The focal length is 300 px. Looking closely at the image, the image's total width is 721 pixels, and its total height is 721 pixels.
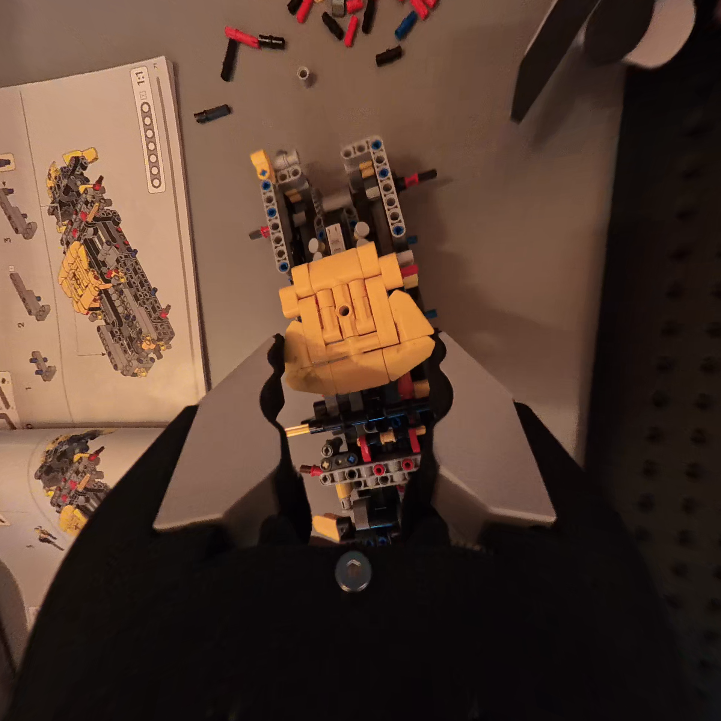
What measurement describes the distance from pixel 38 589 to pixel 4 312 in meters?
0.24

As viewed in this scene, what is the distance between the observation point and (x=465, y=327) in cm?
20.7

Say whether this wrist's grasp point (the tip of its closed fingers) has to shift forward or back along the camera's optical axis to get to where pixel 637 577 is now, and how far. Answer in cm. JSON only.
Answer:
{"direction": "back", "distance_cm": 10.0}

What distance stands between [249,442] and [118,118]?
0.894 ft

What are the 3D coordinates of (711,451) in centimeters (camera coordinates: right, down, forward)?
(20.9, 5.4, 18.1)

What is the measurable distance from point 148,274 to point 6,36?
7.55 inches

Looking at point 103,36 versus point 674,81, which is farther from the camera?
point 103,36

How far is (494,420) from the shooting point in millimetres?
84

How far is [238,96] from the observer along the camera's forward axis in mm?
204

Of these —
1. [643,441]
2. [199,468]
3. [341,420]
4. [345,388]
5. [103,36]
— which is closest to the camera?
[199,468]

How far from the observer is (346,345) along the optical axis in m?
0.13

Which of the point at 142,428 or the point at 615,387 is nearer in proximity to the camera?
the point at 615,387

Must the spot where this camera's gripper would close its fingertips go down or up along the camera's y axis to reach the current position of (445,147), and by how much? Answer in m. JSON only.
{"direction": "up", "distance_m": 0.123}

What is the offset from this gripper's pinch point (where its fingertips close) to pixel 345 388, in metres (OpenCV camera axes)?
(-0.007, 0.027, -0.015)

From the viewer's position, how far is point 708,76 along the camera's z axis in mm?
160

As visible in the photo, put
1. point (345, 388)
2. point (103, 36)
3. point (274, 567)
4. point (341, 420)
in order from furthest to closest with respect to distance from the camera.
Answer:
point (103, 36) → point (341, 420) → point (345, 388) → point (274, 567)

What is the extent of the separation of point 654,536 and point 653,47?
0.860ft

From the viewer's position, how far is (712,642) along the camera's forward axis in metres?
0.19

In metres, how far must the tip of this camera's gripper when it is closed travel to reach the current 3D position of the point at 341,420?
0.05

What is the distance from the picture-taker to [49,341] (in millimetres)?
236

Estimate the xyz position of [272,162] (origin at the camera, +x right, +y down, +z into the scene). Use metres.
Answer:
(-0.047, -0.107, 0.163)

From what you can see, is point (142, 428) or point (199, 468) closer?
point (199, 468)

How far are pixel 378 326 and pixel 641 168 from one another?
0.609ft

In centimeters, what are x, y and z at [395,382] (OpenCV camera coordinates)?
(1.9, 1.2, 16.3)

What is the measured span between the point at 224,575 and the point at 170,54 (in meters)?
0.31

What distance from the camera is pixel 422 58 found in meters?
0.19

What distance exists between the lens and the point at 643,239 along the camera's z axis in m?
0.17
